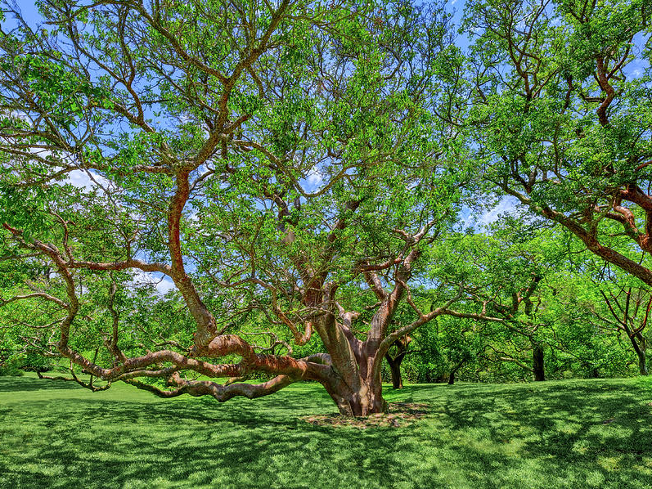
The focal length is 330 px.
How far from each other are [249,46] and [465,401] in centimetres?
1346

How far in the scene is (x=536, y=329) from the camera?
13.1 metres

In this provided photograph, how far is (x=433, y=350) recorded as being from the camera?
19.6 m

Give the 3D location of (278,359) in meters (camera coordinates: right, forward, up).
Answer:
(-1.48, 10.06, -3.54)

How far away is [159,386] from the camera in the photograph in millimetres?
13218

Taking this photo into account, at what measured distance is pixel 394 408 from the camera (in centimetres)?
1254

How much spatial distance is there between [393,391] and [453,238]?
12085mm

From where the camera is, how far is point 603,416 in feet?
28.9

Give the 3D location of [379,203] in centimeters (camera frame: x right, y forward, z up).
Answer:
(147, 931, 116)

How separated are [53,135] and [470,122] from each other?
952cm

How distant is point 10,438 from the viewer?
26.5 feet

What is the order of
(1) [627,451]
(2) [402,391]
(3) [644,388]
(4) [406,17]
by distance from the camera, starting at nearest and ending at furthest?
(1) [627,451] < (4) [406,17] < (3) [644,388] < (2) [402,391]

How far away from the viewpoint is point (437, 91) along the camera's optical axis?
32.8 feet

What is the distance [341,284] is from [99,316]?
25.0 feet

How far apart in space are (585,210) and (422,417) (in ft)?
24.9

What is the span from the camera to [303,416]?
11998 mm

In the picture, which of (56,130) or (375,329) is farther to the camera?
(375,329)

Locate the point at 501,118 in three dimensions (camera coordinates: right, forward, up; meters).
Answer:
(4.18, 8.07, 3.02)

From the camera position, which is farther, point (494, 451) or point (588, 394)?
point (588, 394)

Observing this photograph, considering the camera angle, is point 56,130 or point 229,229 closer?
point 56,130

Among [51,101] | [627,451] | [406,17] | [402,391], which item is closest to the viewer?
[51,101]

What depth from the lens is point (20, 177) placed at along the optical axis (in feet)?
18.5

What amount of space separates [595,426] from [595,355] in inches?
507
